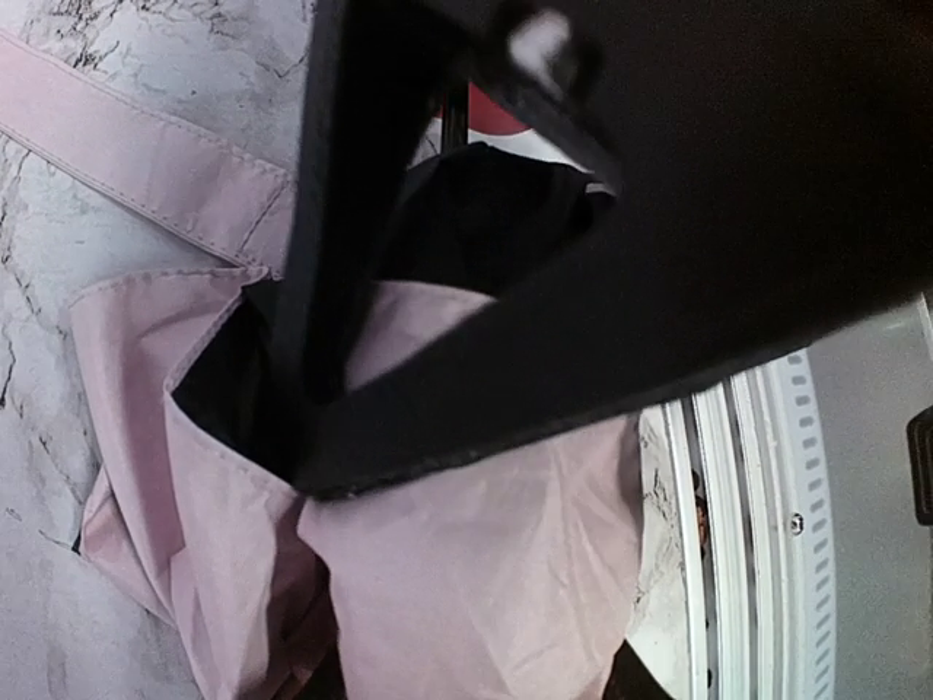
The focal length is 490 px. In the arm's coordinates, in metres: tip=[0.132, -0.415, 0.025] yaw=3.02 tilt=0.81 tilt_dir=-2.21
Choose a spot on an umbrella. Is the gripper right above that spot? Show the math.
Umbrella: at (467, 584)
Spot straight below the gripper: (480, 616)
Offset right in the picture ~ -0.022 m
Offset up in the picture ~ 0.016 m
Picture right, in the arm's axes = (cos(yaw), sin(yaw)) = (cos(3.02), sin(3.02)) = (-0.993, 0.121)
Picture up, in the arm's axes = (-sin(yaw), cos(yaw)) = (-0.121, -0.993)
Move = offset right * picture right + offset up * picture up = -0.022 * (-0.993, 0.121) + 0.016 * (-0.121, -0.993) = (0.020, -0.019) m
Goal = tip + move = (0.132, -0.415) + (0.020, -0.019) = (0.152, -0.434) m
Distance to move = sqrt(0.020**2 + (-0.019)**2) = 0.028 m
Lined up (within 0.02 m)? 0.028 >= 0.02, so no
